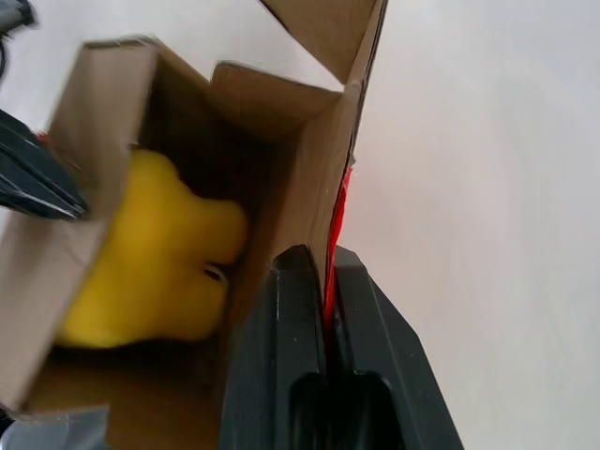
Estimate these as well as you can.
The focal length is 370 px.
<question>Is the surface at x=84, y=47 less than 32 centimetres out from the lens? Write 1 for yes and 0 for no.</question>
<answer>1</answer>
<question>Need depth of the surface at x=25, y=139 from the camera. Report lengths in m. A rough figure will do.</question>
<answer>0.13 metres</answer>
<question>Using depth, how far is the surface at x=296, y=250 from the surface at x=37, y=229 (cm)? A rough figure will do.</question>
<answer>12 centimetres</answer>
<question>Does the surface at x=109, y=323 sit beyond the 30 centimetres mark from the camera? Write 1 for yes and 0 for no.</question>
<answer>0</answer>
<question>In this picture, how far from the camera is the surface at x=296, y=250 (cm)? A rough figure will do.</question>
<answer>8 centimetres</answer>
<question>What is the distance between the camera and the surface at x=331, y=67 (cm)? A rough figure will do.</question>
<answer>11 centimetres</answer>
